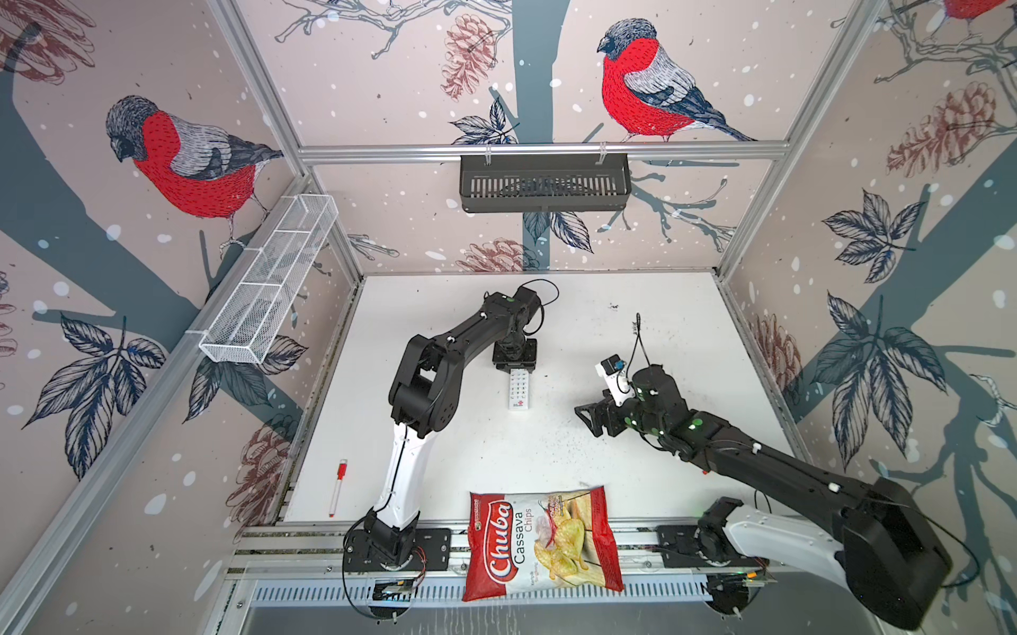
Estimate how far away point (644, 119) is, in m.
0.935
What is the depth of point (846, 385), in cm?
79.0
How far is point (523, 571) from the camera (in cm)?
68.0
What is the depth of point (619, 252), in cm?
124.1
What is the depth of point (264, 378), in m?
0.861
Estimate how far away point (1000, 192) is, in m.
0.526
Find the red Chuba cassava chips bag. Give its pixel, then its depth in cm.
(519, 544), 71.4 cm
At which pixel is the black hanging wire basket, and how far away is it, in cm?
(486, 186), 97.3 cm
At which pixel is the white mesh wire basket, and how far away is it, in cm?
(252, 310), 74.9 cm
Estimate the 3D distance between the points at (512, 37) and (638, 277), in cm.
77.2
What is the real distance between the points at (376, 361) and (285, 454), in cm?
29.4
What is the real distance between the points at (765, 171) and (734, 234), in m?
0.219
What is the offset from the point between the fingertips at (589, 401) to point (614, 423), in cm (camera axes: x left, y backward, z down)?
-2.8, 10.4, 1.6
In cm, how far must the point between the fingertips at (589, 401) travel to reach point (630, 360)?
15.7
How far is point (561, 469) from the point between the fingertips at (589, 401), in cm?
16.5
